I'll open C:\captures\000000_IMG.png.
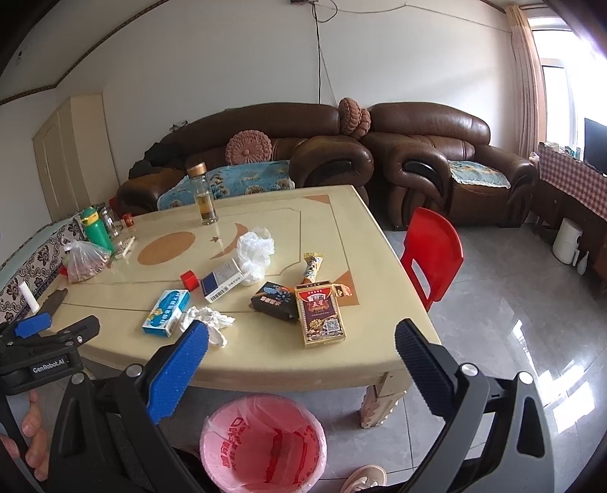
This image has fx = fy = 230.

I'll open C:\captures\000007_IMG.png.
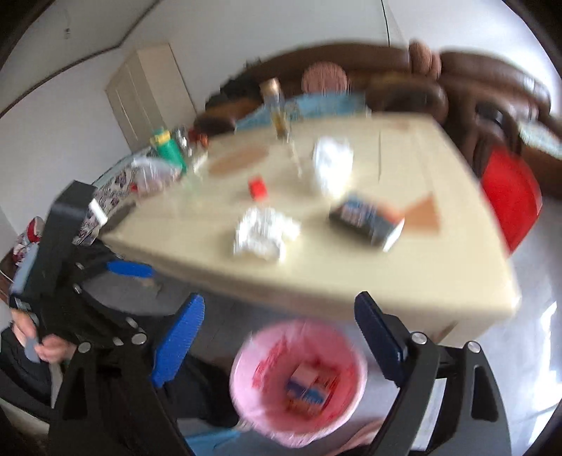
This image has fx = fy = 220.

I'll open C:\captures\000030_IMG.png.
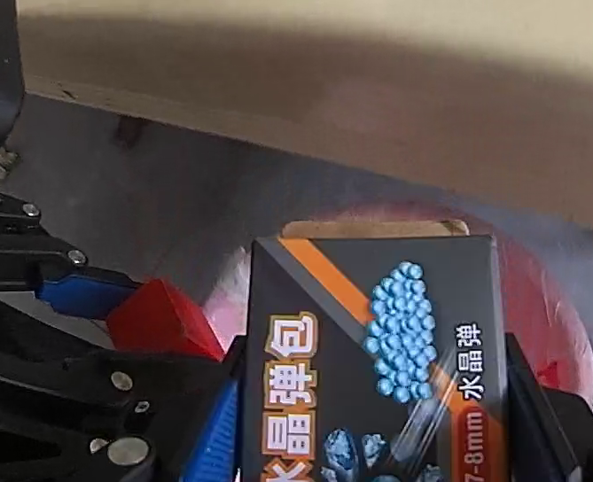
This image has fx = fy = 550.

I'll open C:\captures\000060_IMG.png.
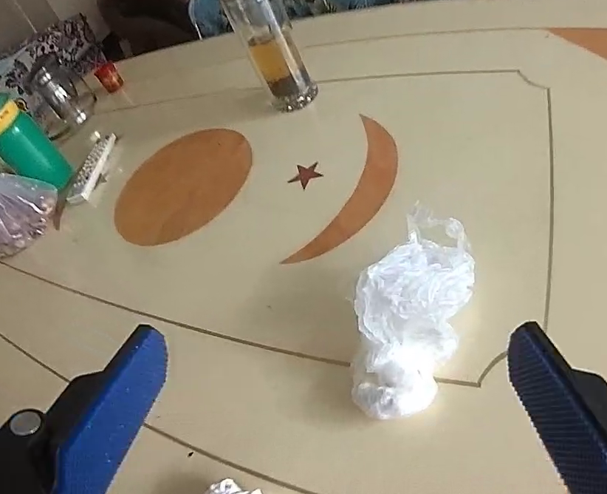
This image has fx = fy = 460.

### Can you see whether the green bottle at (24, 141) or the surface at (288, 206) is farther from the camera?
green bottle at (24, 141)

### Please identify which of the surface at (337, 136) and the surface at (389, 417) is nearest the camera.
surface at (389, 417)

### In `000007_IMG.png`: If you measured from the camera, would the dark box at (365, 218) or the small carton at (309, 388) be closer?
dark box

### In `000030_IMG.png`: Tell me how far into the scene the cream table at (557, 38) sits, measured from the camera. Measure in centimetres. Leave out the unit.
14.6

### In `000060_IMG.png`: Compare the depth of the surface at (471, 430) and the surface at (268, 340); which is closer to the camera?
surface at (471, 430)

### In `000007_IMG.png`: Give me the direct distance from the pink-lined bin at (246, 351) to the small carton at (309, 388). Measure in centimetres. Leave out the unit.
22.3

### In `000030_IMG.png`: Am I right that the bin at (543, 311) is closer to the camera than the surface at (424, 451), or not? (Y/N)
N

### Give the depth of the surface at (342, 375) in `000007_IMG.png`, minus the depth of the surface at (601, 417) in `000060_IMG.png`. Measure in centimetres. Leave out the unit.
32.6

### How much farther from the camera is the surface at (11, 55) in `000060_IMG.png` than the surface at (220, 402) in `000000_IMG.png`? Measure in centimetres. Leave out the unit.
111.2

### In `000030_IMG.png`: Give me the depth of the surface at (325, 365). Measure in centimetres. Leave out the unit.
10.1

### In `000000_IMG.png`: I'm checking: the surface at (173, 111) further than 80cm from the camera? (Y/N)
Y

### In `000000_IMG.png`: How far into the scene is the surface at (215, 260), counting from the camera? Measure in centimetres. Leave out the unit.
54.8

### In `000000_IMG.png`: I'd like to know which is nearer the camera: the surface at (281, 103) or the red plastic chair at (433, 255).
red plastic chair at (433, 255)

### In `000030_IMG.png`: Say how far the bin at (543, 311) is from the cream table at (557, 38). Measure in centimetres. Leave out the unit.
20.1

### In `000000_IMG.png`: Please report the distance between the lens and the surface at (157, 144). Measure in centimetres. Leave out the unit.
163.2

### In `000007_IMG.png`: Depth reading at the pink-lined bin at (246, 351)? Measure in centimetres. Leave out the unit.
39.5

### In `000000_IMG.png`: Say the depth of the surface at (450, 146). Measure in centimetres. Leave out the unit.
153.9

